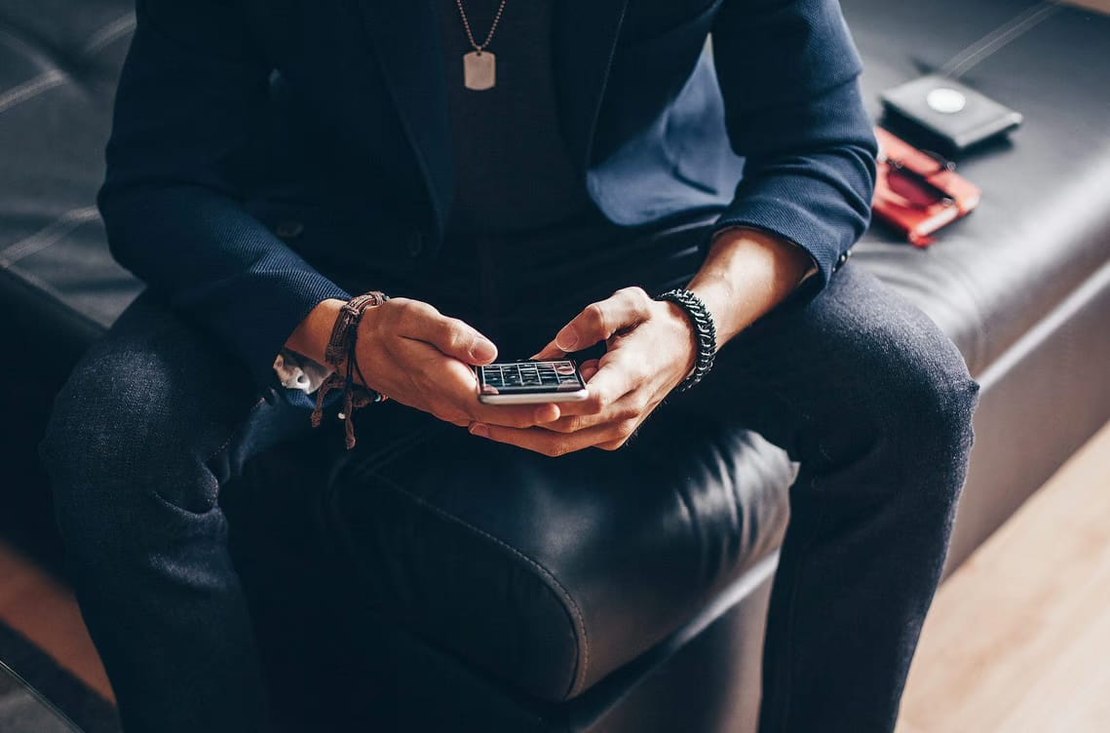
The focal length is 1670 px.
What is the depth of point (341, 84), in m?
1.291
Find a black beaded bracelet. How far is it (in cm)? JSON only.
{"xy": [700, 332], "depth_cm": 122.3}
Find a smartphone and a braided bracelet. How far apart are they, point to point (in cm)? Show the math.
Smartphone: pixel (531, 382), depth ≈ 113.7 cm
Braided bracelet: pixel (348, 364), depth ≈ 122.4 cm
Difference across the image ≈ 13.6 cm
Depth difference = 122.4 - 113.7 = 8.7 cm
Total distance = √(difference across the image² + depth difference²) = √(13.6² + 8.7²) = 16.1 cm
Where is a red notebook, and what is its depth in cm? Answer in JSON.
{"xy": [918, 190], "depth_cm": 164.0}
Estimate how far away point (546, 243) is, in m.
1.386
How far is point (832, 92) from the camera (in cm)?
134.0
